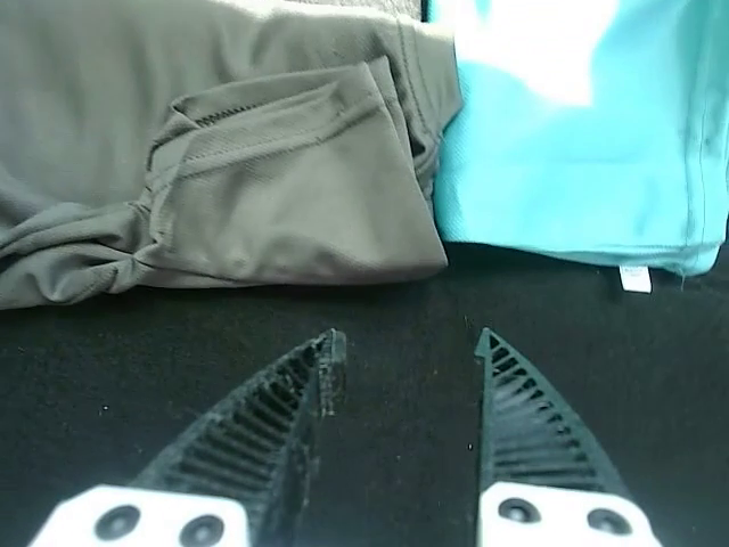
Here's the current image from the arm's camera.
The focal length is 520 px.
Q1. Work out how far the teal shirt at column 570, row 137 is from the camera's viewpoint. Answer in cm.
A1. Approx. 25.1 cm.

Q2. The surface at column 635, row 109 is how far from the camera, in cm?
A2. Approx. 26.1 cm.

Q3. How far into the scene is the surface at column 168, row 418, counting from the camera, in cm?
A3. Approx. 24.5 cm.

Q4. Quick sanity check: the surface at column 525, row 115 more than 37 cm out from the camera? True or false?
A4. False.

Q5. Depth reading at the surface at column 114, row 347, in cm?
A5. Approx. 24.2 cm.

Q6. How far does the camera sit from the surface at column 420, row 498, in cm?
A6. Approx. 26.3 cm.

